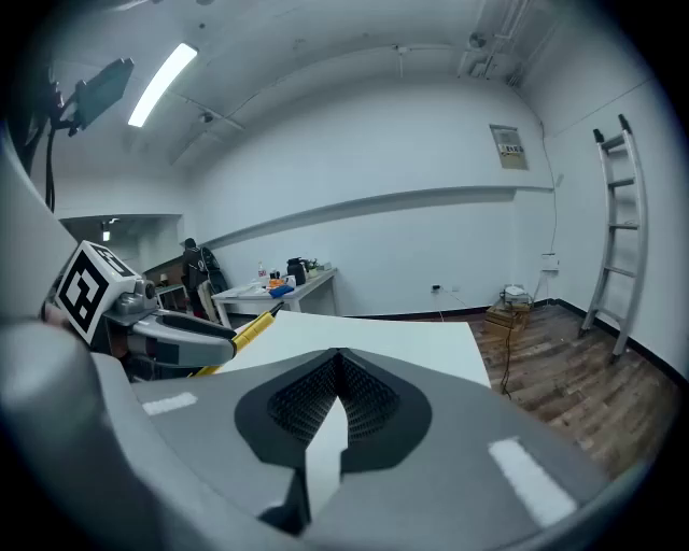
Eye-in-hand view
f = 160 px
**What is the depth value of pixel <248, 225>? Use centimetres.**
202.7

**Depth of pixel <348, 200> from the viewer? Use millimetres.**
1643

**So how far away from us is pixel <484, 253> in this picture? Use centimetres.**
143.6

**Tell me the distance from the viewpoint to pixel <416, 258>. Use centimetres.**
166.8

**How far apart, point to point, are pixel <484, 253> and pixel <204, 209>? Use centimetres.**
419.0

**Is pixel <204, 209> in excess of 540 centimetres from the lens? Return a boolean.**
False

